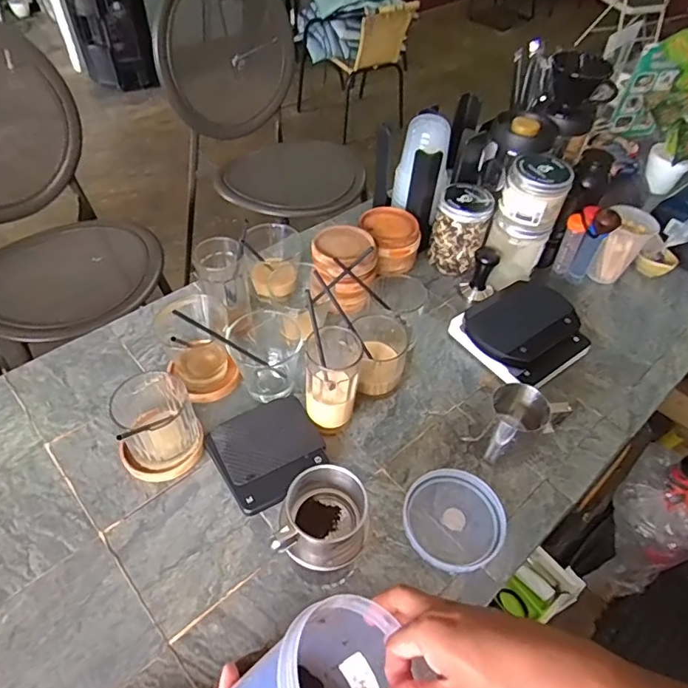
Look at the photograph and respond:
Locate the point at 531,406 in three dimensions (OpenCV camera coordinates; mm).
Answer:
(242, 80, 644)

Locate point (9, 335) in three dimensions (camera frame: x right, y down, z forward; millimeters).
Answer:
(-678, -17, 1037)

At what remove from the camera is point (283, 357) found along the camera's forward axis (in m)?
0.71

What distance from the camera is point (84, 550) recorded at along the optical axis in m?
0.56

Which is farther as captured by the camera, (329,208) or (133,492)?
(329,208)

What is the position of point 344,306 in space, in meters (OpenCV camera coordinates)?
(0.001, -0.061, 0.821)

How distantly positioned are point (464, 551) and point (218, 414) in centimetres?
36.0

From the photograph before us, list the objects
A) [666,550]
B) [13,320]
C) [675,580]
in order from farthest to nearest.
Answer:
[675,580]
[666,550]
[13,320]

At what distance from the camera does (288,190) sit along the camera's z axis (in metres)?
1.78

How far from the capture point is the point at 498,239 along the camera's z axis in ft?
2.78

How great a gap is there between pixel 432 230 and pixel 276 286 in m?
0.30

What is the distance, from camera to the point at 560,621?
1.37 m

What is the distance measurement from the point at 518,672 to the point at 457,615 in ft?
0.16

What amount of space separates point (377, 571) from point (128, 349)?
0.48 metres

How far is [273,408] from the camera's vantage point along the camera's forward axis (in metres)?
0.68

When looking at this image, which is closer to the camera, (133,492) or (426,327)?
(133,492)

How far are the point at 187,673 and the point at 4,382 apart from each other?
1.554 ft

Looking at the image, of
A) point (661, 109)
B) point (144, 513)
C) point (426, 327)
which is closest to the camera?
point (144, 513)

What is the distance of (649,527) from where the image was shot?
4.107ft

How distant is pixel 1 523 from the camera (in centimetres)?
57.7

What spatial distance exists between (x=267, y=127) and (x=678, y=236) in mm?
1258

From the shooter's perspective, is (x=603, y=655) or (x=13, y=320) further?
(x=13, y=320)

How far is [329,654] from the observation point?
42.1cm
